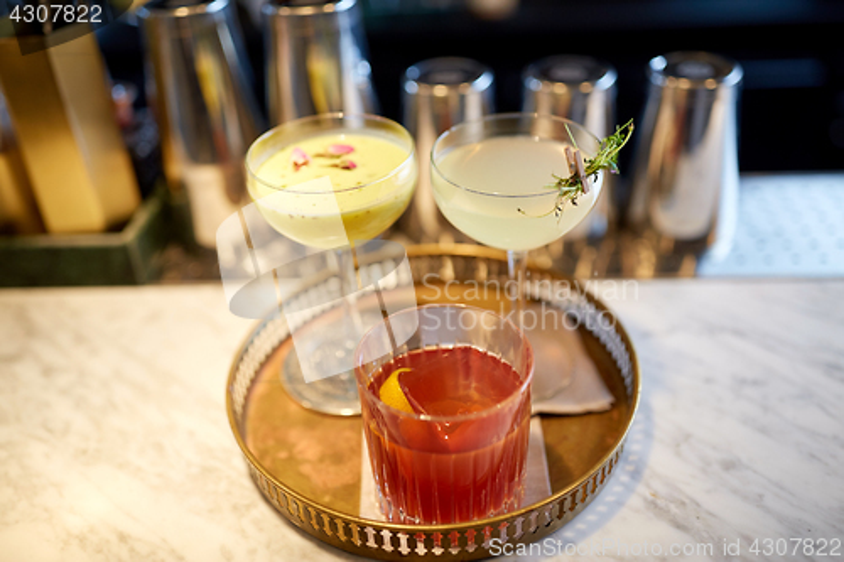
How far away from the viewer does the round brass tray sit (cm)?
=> About 58.9 centimetres.
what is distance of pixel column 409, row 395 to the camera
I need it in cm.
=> About 53.1 centimetres.
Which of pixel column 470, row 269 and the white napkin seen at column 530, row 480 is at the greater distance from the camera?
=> Pixel column 470, row 269.
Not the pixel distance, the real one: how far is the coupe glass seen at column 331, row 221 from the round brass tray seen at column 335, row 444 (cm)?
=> About 11.8 centimetres.
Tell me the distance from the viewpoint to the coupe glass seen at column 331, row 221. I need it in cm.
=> About 58.5 centimetres.
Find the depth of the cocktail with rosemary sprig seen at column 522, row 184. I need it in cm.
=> About 60.0 centimetres.
